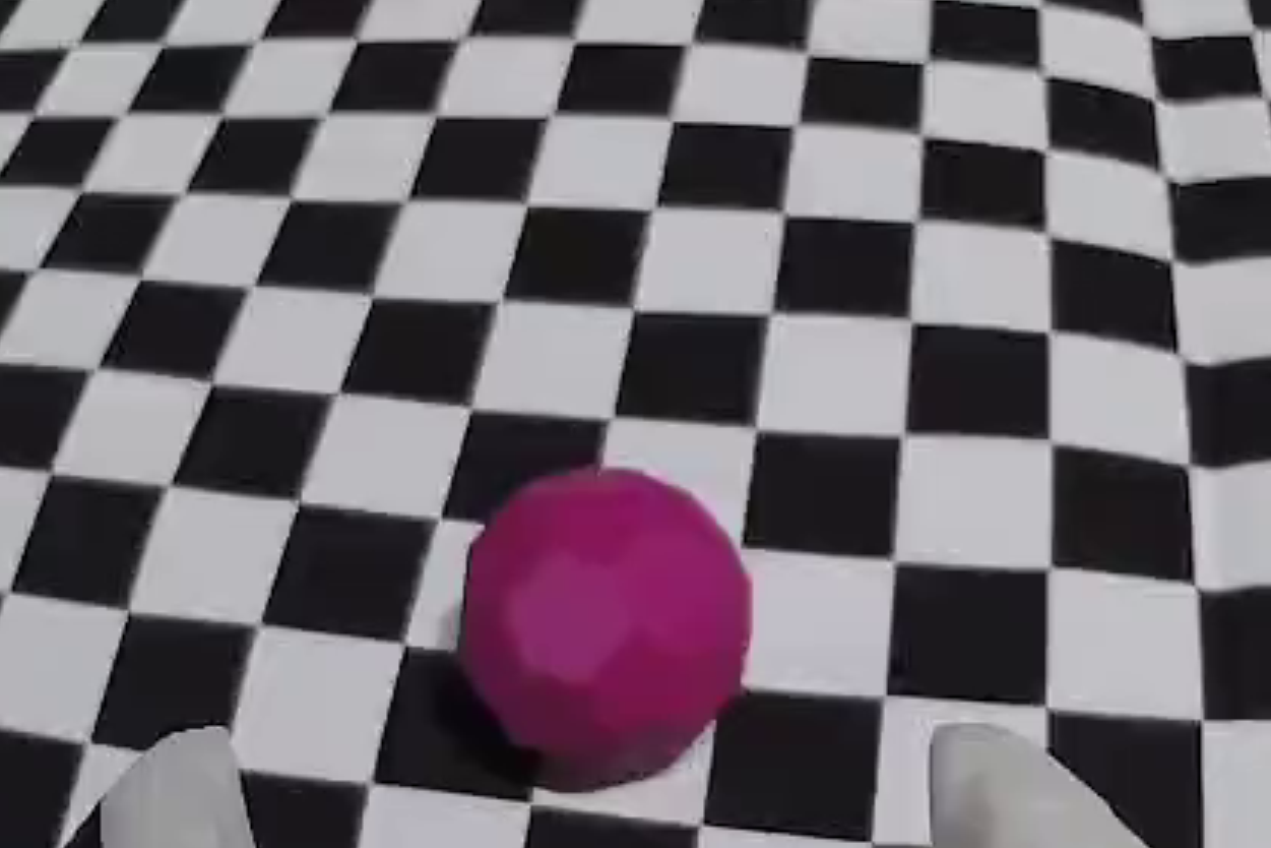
From this photo, how wide is the pink ball?
=> Roughly 3.4 centimetres.
The pink ball — depth?
=> It's about 17.5 centimetres away.
what depth is the checkered mat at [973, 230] at
=> About 25.1 centimetres from the camera.
